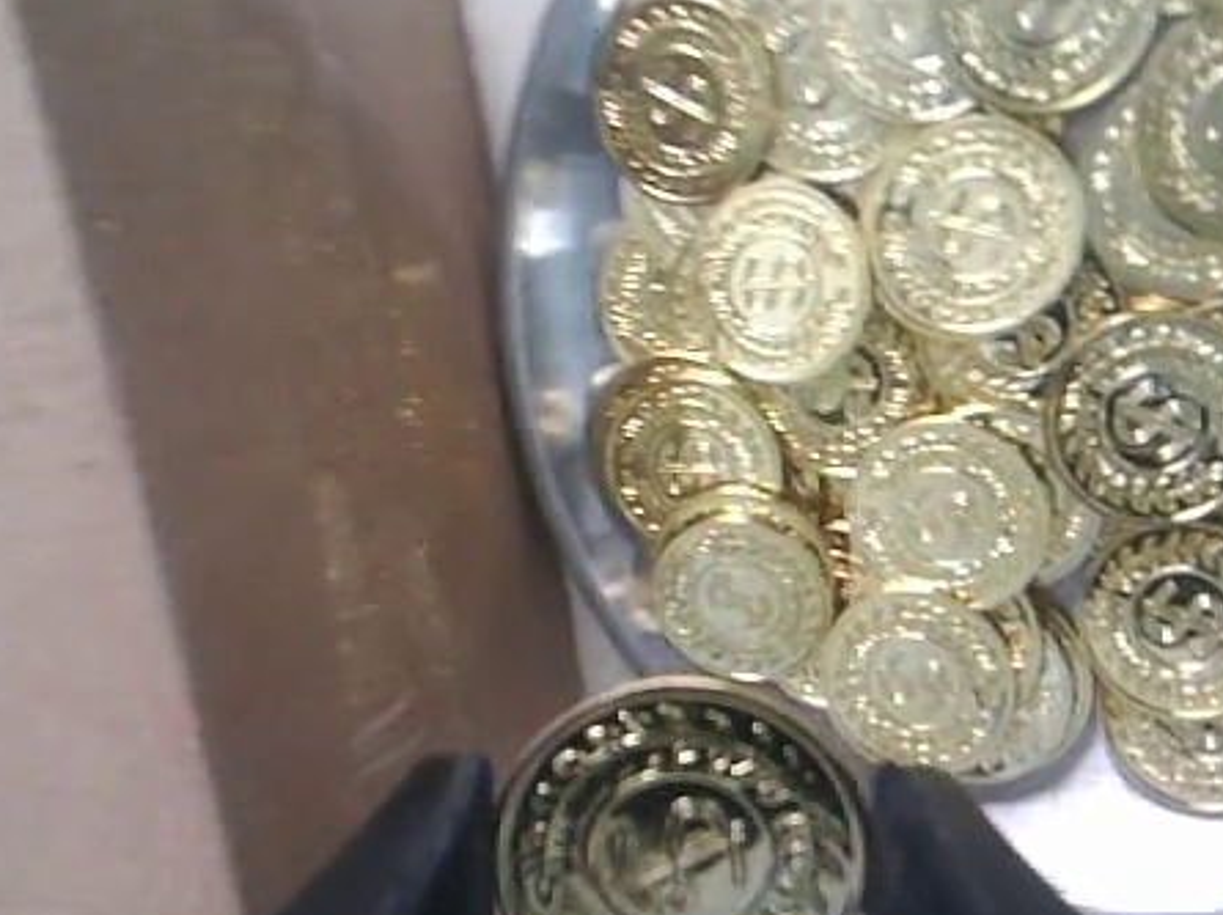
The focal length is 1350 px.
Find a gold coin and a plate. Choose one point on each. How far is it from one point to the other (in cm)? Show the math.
Gold coin: at (682, 72), depth ≈ 23.5 cm
Plate: at (1122, 855), depth ≈ 23.4 cm
Offset across the image ≈ 15.5 cm
Depth offset = 23.5 − 23.4 = 0.1 cm
Distance = √(offset across the image² + depth offset²) = √(15.5² + 0.1²) = 15.5 cm
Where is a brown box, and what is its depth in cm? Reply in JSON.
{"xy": [196, 559], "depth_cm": 18.1}
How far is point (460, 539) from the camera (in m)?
0.24
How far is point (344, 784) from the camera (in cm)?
20.5
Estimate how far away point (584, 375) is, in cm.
25.2
